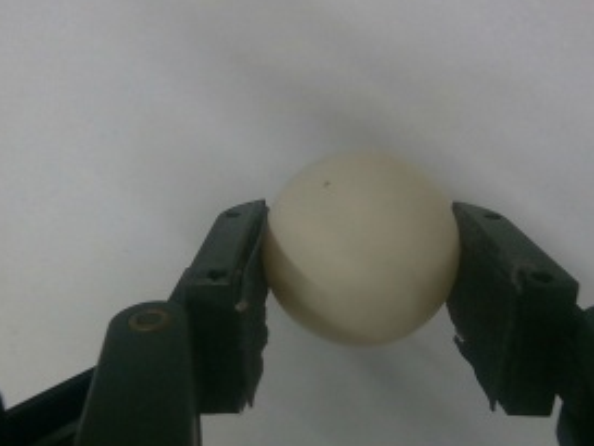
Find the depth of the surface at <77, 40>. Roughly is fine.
~6 in
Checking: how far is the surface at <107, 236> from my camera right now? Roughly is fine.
~6 in
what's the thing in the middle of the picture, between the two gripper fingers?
a cream-white ball
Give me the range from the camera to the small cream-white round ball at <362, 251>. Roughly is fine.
~3 in
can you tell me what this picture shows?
a dark two-fingered gripper is holding a smooth cream-white ball in front of a plain white surface.
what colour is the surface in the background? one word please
white
